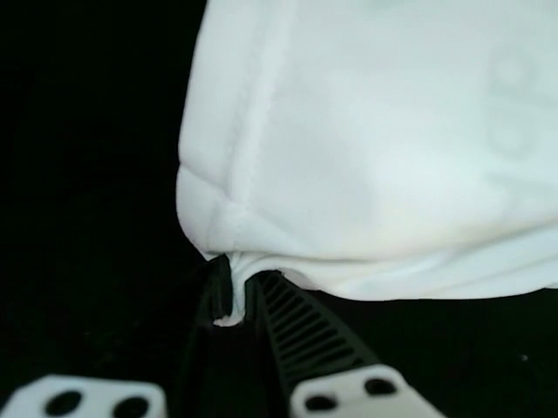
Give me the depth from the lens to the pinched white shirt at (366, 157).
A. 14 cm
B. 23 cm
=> A. 14 cm
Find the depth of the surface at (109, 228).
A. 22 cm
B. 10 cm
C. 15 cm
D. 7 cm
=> C. 15 cm
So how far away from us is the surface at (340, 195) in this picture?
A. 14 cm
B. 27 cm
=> A. 14 cm
